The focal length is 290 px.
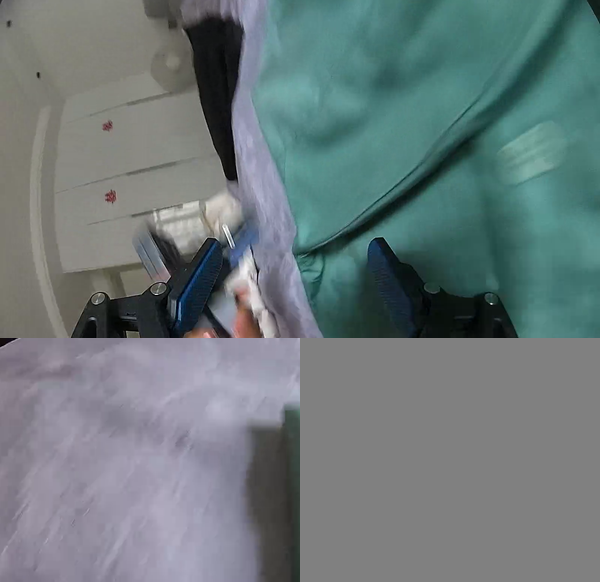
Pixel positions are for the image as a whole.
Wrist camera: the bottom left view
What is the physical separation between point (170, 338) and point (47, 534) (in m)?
0.167

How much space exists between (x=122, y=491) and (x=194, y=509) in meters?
0.040

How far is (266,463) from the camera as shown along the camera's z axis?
160 mm

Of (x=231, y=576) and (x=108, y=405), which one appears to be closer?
(x=231, y=576)

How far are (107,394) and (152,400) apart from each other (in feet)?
0.100

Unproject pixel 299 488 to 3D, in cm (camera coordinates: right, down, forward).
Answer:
(8.1, 1.4, 14.1)

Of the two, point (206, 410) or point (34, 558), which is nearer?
point (34, 558)

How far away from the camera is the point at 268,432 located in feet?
0.564

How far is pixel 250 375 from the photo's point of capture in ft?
0.661

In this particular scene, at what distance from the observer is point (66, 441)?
173 mm

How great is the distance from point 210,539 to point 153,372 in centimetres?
12.2

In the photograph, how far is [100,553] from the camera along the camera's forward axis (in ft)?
0.461

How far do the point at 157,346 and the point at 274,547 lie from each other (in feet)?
0.548

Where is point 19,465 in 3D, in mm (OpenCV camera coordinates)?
(-84, 0, 168)

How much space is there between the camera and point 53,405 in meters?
0.187

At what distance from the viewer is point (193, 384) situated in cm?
19.4

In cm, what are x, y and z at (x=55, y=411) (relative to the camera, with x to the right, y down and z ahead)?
(-6.5, -3.3, 18.5)

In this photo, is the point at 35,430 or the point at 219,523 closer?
the point at 219,523

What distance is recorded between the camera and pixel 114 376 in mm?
196

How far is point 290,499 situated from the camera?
0.480 feet

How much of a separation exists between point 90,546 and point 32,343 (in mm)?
183
